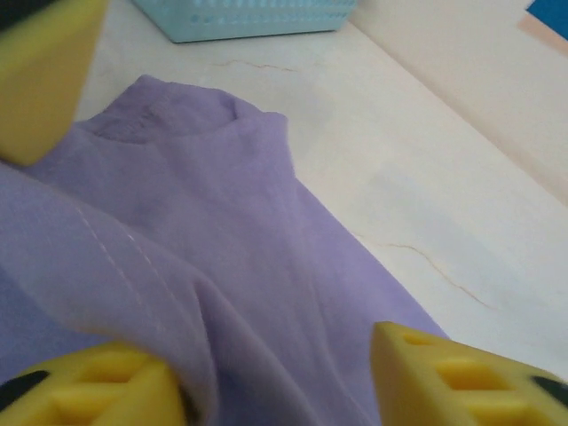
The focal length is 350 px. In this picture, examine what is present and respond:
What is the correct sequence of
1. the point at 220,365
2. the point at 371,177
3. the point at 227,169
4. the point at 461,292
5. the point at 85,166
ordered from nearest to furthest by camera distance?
the point at 220,365 < the point at 85,166 < the point at 227,169 < the point at 461,292 < the point at 371,177

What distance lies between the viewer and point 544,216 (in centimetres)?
39.1

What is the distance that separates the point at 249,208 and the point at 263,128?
0.220ft

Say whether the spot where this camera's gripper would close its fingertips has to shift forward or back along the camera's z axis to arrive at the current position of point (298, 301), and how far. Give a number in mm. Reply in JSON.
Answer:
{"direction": "forward", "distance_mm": 87}

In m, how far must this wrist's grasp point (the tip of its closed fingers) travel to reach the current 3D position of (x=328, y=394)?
0.08

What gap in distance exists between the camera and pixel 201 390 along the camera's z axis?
0.284 ft

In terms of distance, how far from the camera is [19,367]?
0.12 m

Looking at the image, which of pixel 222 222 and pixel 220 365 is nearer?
pixel 220 365

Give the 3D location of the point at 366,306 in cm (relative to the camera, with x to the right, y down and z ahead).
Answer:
(5.0, 5.5, 20.6)

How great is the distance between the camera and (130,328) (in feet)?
0.26

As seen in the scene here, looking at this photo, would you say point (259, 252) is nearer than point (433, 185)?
Yes

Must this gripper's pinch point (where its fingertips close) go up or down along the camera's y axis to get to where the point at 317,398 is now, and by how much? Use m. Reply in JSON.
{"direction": "down", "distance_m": 0.049}

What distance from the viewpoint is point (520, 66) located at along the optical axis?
415 mm

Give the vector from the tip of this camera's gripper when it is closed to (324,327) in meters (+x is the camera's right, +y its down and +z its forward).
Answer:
(0.021, 0.026, 0.088)

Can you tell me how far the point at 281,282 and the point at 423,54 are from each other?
42.9cm

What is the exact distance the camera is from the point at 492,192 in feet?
1.22

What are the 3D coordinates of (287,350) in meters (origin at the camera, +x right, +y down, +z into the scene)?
(0.002, 0.063, 0.161)

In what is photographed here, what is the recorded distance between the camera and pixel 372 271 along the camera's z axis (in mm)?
227

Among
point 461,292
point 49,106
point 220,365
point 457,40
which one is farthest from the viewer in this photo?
point 457,40

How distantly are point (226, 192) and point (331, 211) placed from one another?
81 millimetres

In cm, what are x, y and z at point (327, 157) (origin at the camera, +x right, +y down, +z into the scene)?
(3.7, -4.5, 28.3)

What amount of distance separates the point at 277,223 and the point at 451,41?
40.0 cm

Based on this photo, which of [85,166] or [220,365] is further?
[85,166]

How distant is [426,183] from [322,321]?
0.658 feet

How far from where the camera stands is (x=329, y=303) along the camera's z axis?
0.20 meters

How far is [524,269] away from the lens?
308 mm

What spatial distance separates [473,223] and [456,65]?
0.25m
